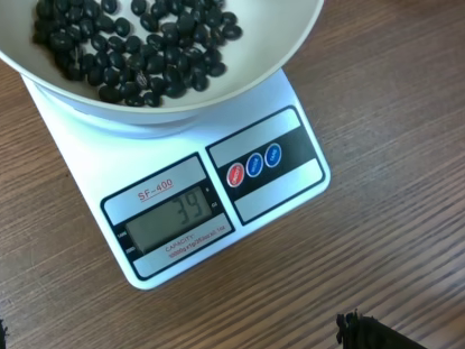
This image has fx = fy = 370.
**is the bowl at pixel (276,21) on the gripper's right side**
Yep

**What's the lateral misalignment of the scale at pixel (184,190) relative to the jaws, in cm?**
0.2 right

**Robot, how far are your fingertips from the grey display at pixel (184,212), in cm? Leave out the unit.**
13.3

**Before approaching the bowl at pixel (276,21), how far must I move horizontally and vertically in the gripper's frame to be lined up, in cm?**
4.9 right / 7.4 up

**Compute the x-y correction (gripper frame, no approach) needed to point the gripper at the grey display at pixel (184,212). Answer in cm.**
0.2 right / 3.3 down

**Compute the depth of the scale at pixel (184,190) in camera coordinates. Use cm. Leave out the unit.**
22.5

